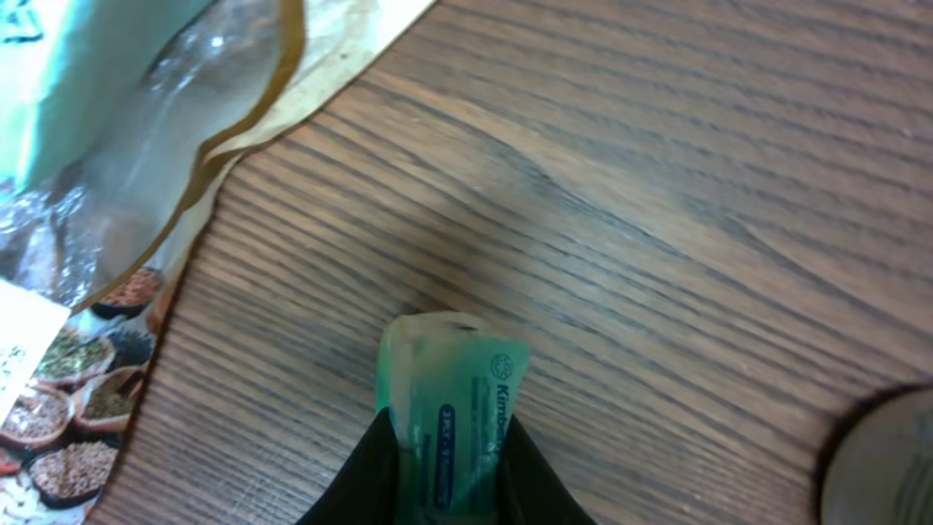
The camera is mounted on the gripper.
| fingertip move to the green packet | left by 1 mm, up by 25 mm, back by 11 mm |
| the white label @ <34, 318> horizontal side vs hand | left |
| approach-axis distance from the jaw tips to the white label @ <34, 318> | 12 mm |
